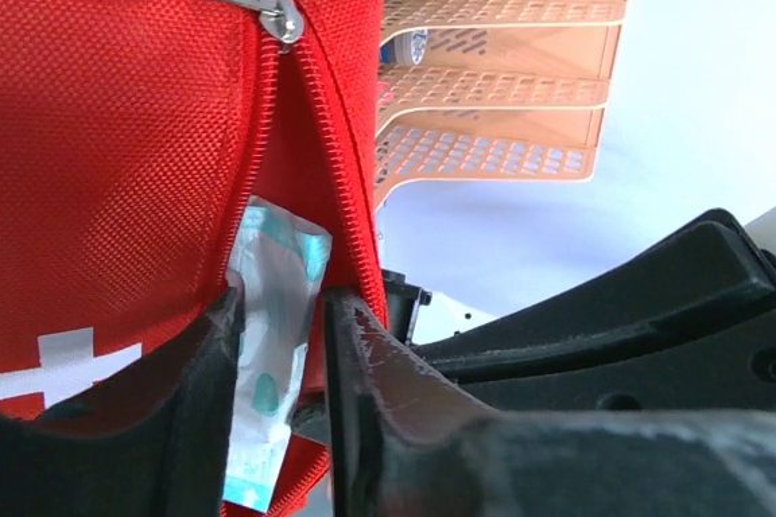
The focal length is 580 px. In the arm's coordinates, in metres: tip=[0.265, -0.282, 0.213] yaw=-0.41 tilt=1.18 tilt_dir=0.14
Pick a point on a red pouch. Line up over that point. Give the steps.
Red pouch: at (26, 120)
Spot straight below the gripper: (292, 297)
Error right in the picture: about -0.039 m
Error up in the picture: about 0.049 m
Picture right, in the arm's axes = (cos(yaw), sin(yaw)) = (cos(-0.41), sin(-0.41)) = (0.917, -0.399)
Picture up, in the arm's axes = (-sin(yaw), cos(yaw)) = (0.399, 0.917)
Move = error right * picture right + error up * picture up = -0.039 * (0.917, -0.399) + 0.049 * (0.399, 0.917) = (-0.016, 0.060) m
Goal = tip + move = (0.265, -0.282) + (-0.016, 0.060) = (0.249, -0.222) m
Length of the move = sqrt((-0.016)^2 + 0.060^2) = 0.062 m
Lined up already (within 0.02 m)? 0.062 >= 0.02, so no
